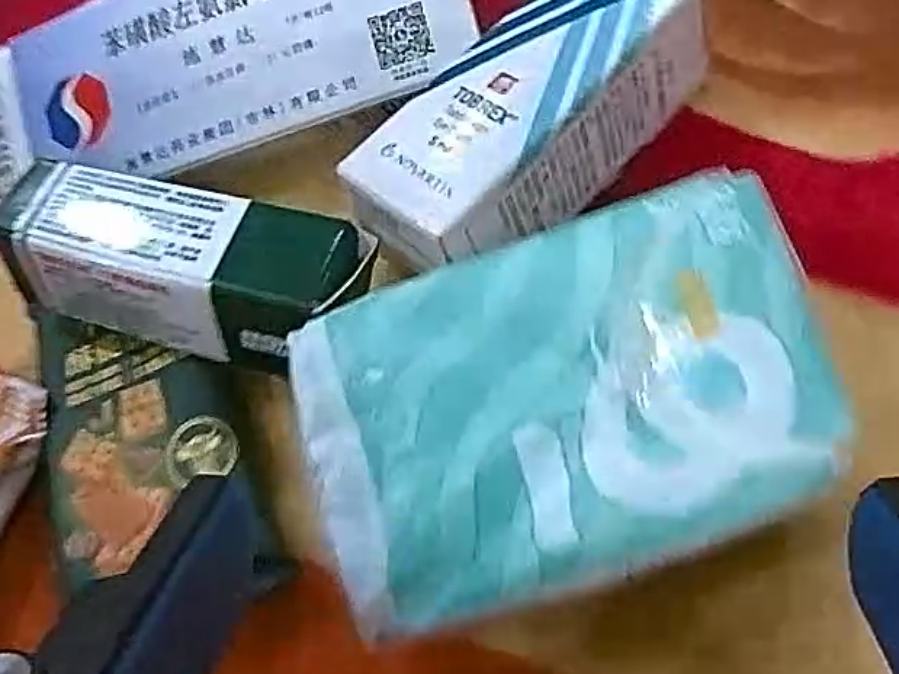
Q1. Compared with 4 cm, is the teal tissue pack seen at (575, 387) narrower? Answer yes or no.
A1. No.

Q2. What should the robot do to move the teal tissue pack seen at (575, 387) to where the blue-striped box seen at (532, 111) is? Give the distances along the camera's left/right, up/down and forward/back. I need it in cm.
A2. 0.6 cm left, 4.3 cm up and 2.7 cm forward.

